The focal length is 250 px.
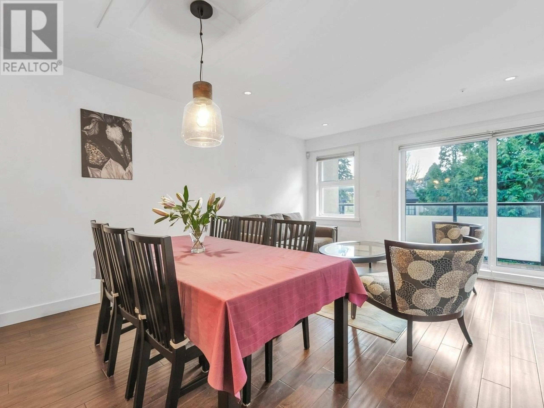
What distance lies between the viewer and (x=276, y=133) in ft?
15.9

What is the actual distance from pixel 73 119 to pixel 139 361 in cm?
252

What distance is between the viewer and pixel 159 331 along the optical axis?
1.14 m

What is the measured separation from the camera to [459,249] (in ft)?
5.10

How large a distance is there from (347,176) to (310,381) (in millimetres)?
4074

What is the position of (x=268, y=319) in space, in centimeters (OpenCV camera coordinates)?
(-2, 50, 107)

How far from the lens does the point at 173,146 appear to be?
10.8 feet

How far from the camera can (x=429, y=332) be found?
2.09m

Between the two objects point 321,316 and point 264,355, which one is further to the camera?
point 321,316

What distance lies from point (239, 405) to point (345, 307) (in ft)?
2.52

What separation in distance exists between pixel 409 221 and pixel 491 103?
6.54 feet

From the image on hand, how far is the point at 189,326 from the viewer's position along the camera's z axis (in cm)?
107

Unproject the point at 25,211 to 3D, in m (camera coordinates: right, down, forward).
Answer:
(-2.31, 0.07, 2.31)

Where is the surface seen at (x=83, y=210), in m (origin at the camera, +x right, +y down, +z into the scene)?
(-2.00, 0.06, 2.62)

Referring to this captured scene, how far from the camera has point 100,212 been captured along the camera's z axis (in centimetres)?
273

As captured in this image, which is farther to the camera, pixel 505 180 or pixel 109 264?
pixel 505 180

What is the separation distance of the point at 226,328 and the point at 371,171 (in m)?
4.27

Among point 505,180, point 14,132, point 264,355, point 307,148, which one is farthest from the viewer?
point 307,148

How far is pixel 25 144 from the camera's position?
7.58 ft

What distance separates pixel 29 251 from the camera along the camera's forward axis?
91.9 inches

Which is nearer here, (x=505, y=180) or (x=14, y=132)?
(x=14, y=132)

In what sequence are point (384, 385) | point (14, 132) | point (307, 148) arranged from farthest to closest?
point (307, 148) → point (14, 132) → point (384, 385)

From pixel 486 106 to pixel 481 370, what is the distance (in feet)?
11.3
